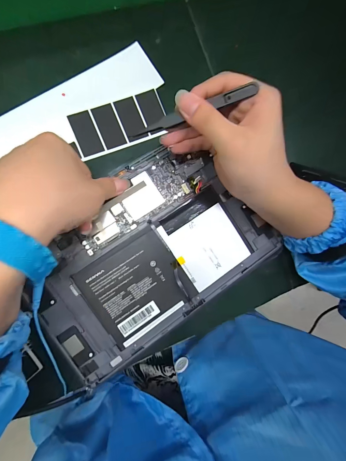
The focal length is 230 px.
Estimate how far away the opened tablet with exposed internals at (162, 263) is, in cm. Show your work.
Edge pixels: (47, 329), (224, 189)
Real size: about 23.8 cm
Apparent size = sqrt((224 - 47)^2 + (329 - 189)^2) = 226 px
Distance from the camera = focal length * real size / apparent size = 230 * 23.8 / 226 = 24.2 cm
